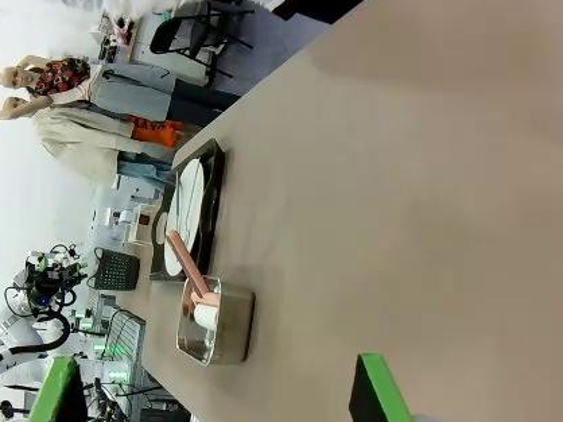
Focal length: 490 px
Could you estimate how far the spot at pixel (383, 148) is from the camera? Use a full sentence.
The camera's distance to the spot at pixel (383, 148) comes out to 48.5 cm.
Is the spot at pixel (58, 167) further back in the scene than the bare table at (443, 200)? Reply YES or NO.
YES.
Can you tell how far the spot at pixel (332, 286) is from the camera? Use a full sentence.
Measured from the camera, the spot at pixel (332, 286) is 51.7 cm away.
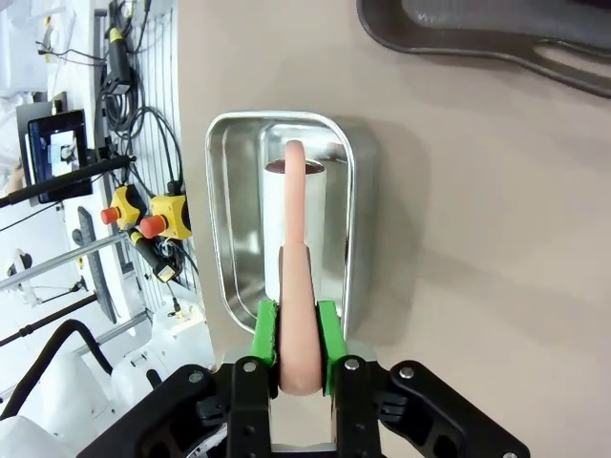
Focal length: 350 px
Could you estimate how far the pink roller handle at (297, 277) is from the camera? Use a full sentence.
The camera's distance to the pink roller handle at (297, 277) comes out to 15.1 cm.
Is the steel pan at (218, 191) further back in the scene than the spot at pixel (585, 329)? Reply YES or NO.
YES.
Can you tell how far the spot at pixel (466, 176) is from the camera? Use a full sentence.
Measured from the camera, the spot at pixel (466, 176) is 19.9 cm away.
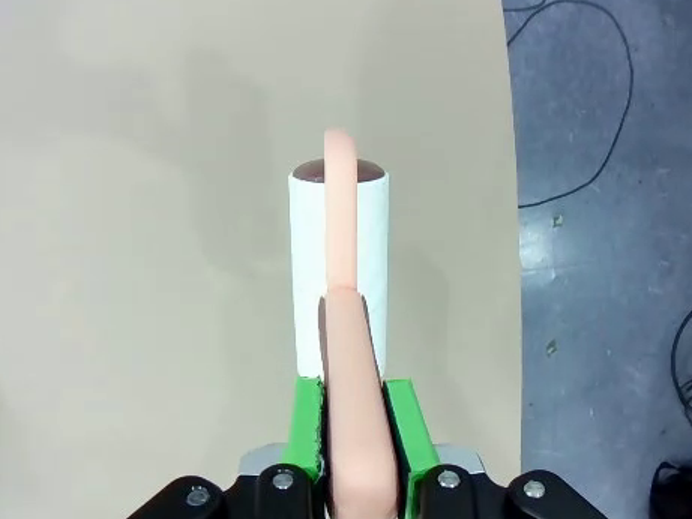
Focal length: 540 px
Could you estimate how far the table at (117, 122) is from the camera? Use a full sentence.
The camera's distance to the table at (117, 122) comes out to 34.7 cm.
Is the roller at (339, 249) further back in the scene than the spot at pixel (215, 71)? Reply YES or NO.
NO.
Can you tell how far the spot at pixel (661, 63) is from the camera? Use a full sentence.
Measured from the camera, the spot at pixel (661, 63) is 110.8 cm away.
